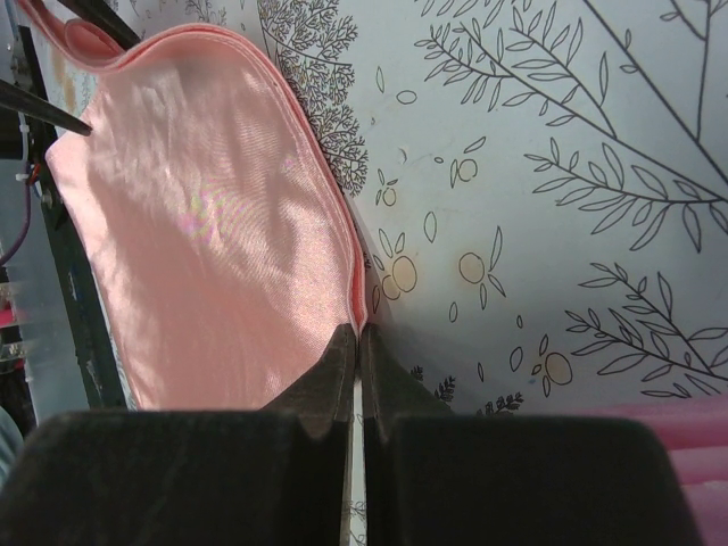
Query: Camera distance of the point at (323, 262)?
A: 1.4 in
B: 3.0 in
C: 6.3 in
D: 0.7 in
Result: C: 6.3 in
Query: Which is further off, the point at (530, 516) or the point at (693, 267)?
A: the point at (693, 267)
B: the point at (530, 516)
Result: A: the point at (693, 267)
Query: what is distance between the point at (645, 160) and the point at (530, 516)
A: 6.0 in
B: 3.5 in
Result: B: 3.5 in
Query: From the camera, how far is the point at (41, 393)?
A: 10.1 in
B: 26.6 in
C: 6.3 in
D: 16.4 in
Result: B: 26.6 in
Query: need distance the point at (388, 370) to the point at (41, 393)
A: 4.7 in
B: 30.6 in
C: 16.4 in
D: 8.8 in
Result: B: 30.6 in
